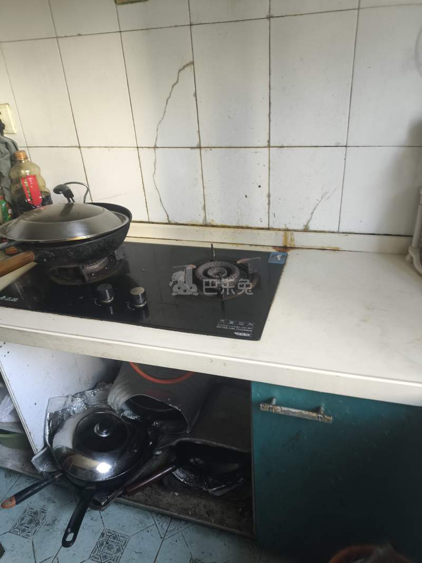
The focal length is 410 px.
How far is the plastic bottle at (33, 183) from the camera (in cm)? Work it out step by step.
Edges: (17, 151), (37, 207)
Actual size ≈ 19.6 cm
Apparent size = √((37 - 17)² + (207 - 151)²) = 59 px
Distance from the camera = focal length · actual size / apparent size = 410 · 19.6 / 59 = 136.2 cm
